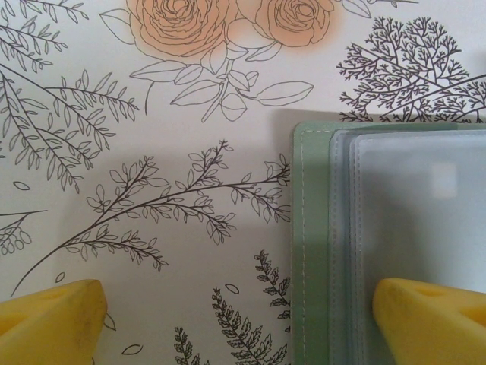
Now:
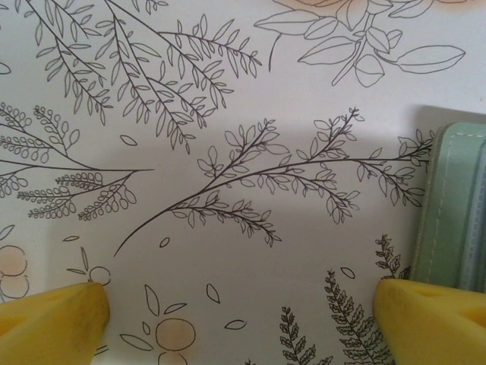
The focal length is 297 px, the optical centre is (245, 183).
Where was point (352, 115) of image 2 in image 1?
[222, 146]
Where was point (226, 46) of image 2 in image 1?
[106, 95]
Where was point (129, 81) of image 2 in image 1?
[20, 133]
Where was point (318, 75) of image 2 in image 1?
[189, 114]
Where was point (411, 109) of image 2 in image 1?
[273, 137]
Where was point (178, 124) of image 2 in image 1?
[67, 167]
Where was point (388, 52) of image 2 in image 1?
[248, 90]
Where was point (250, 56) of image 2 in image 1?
[128, 103]
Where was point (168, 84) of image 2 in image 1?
[56, 132]
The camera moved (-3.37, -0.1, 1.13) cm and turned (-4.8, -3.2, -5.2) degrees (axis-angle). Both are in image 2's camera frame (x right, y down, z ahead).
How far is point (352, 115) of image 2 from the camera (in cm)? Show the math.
Match in image 1: (222, 146)
Lens distortion: small
Without the rotation = (222, 146) rotated by (4.8, 3.2, 5.2) degrees = (243, 119)
Parallax in x = 243 − 352 = -109 px
Pixels from centre = 243 − 245 = -2 px
Depth = (focal length × move right − pixels from centre × move ahead) ÷ parallax = (297 × (-3.37) − (-2) × 1.13) ÷ (-109) = (-1000.89 − (-2.26)) ÷ (-109) = -998.63 ÷ (-109) = 9.2 cm
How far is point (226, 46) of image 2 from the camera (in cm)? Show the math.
Match in image 1: (106, 95)
Lens distortion: small
Without the rotation = (106, 95) rotated by (4.8, 3.2, 5.2) degrees = (131, 58)
Parallax in x = 131 − 226 = -95 px
Pixels from centre = 131 − 245 = -114 px
Depth = (focal length × move right − pixels from centre × move ahead) ÷ parallax = (297 × (-3.37) − (-114) × 1.13) ÷ (-95) = (-1000.89 − (-128.82)) ÷ (-95) = -872.07 ÷ (-95) = 9.2 cm
